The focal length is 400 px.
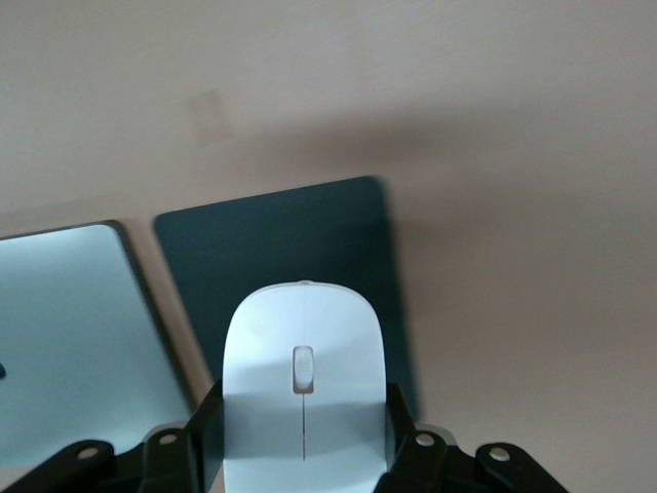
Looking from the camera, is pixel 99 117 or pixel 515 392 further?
pixel 515 392

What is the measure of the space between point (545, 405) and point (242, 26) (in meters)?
0.329

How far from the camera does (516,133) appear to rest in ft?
0.744

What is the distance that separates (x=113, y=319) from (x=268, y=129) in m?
0.181

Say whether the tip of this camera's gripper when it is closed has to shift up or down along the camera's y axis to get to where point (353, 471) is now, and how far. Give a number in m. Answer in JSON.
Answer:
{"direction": "down", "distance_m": 0.018}

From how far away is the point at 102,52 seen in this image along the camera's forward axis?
9.05 inches

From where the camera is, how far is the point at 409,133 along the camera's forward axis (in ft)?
0.761

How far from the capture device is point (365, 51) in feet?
0.715

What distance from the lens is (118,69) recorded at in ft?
0.763

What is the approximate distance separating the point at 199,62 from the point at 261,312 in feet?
0.532

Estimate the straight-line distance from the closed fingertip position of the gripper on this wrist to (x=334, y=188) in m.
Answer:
0.131

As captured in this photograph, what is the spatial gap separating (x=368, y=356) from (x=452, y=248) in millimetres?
134

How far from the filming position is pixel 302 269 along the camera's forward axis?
0.270 metres

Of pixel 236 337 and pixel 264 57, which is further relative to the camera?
pixel 264 57

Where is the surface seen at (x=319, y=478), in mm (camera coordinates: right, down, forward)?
(-4, 82, 143)

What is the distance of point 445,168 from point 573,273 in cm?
11.1

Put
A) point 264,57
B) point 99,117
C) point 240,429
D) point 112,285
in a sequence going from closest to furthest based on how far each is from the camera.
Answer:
point 240,429 → point 264,57 → point 99,117 → point 112,285

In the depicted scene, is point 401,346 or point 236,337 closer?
point 236,337

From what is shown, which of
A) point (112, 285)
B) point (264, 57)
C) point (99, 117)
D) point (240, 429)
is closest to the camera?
point (240, 429)

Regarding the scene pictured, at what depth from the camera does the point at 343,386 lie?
0.469 feet

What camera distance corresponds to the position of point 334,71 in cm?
22.3

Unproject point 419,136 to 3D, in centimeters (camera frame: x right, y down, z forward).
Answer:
(5.1, -6.7, 23.2)

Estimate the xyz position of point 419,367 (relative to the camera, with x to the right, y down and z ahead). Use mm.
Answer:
(65, 86, 293)

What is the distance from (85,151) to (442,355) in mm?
279

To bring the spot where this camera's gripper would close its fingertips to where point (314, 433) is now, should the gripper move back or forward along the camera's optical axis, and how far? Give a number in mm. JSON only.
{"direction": "back", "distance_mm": 22}

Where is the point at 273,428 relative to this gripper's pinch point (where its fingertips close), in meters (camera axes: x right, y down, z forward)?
(-0.010, 0.001, -0.023)

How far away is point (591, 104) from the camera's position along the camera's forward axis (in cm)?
21.8
